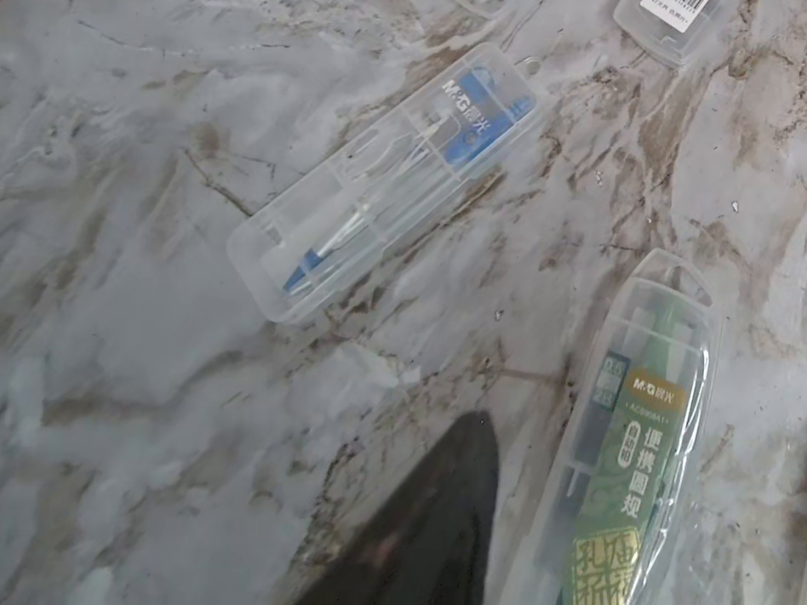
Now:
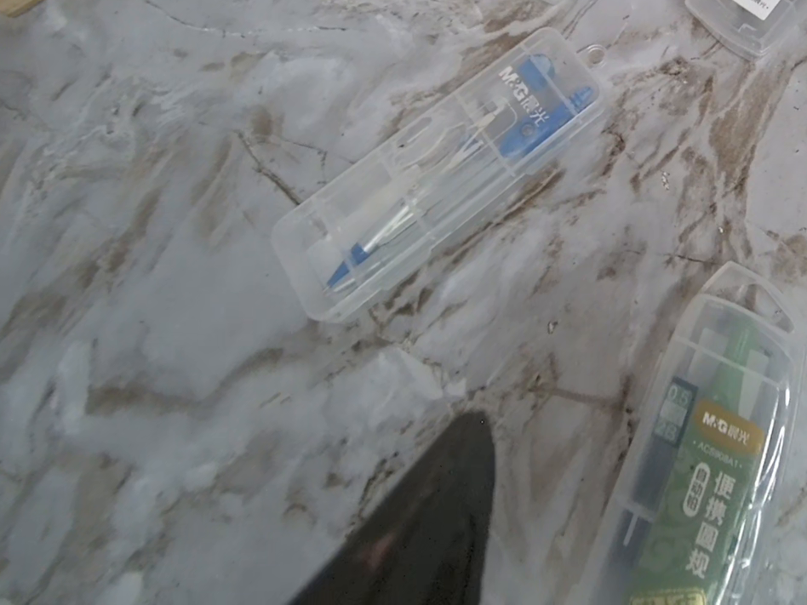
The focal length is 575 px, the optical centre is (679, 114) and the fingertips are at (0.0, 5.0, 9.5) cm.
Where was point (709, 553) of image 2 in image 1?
[641, 496]
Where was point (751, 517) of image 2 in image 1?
[676, 463]
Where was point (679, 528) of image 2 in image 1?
[615, 478]
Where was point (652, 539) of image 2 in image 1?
[591, 489]
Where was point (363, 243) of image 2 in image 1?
[316, 249]
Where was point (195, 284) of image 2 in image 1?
[148, 295]
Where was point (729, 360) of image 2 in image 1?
[658, 333]
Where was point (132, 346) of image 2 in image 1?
[87, 358]
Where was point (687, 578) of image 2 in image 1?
[622, 519]
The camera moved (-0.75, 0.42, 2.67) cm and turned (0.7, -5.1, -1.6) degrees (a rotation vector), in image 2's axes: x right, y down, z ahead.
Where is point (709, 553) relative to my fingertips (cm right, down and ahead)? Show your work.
Match in image 1: (641, 496)
Lens distortion: small
With the camera's turn undone = (641, 496) rotated by (-0.7, 5.1, 1.6) degrees = (681, 505)
Disparity in y = 505 − 553 = -48 px
Pixels from centre = 505 − 114 = 391 px
Depth = (focal length × move down − pixels from centre × move ahead) ÷ disparity = (575 × 0.42 − 391 × 2.67) ÷ (-48) = (241.5 − 1043.97) ÷ (-48) = -802.47 ÷ (-48) = 16.7 cm
Right of the camera ≈ 0.9 cm
Down from the camera ≈ 12.0 cm
Offset = (right, down, depth) − fingertips = (0.9, 12.0, 16.7) − (0.0, 5.0, 9.5) = (0.9, 7.0, 7.2) cm
Between the fingers? no
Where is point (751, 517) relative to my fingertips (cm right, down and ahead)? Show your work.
Match in image 1: (676, 463)
Lens distortion: small
With the camera's turn undone = (676, 463) rotated by (-0.7, 5.1, 1.6) degrees = (717, 474)
Disparity in y = 474 − 517 = -43 px
Pixels from centre = 474 − 114 = 360 px
Depth = (focal length × move down − pixels from centre × move ahead) ÷ disparity = (575 × 0.42 − 360 × 2.67) ÷ (-43) = (241.5 − 961.2) ÷ (-43) = -719.7 ÷ (-43) = 16.7 cm
Right of the camera ≈ 2.1 cm
Down from the camera ≈ 11.0 cm
Offset = (right, down, depth) − fingertips = (2.1, 11.0, 16.7) − (0.0, 5.0, 9.5) = (2.1, 6.0, 7.2) cm
Between the fingers? no
